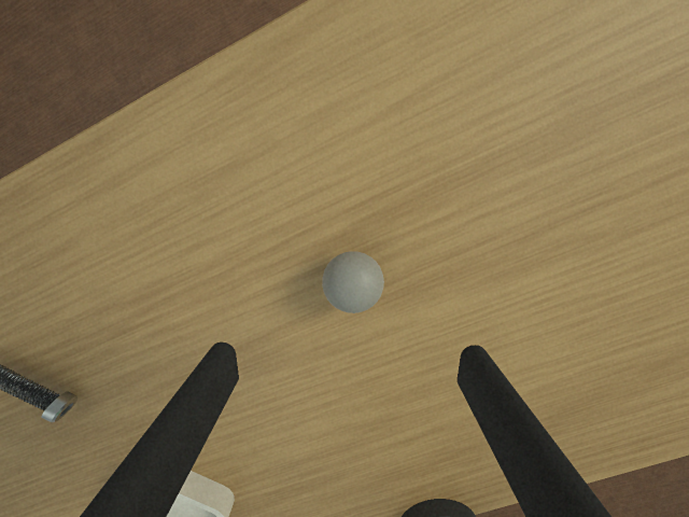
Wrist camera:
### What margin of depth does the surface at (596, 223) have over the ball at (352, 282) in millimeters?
That's about 30 mm.

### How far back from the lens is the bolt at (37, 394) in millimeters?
263 mm.

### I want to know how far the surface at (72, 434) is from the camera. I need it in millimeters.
Its depth is about 296 mm.

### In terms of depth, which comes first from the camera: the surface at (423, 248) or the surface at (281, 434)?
The surface at (423, 248) is in front.

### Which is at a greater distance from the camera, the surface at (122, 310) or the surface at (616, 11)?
The surface at (122, 310), I'd say.

